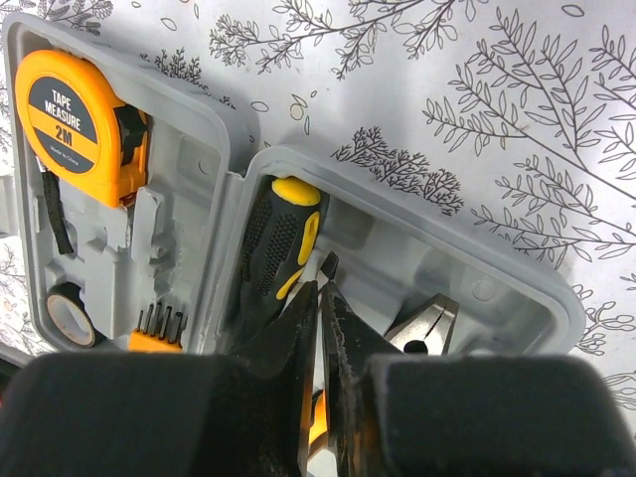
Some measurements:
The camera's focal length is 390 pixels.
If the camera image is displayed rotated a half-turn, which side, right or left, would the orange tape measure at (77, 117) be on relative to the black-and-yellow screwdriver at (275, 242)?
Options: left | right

right

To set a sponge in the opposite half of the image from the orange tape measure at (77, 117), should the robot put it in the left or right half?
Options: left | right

right

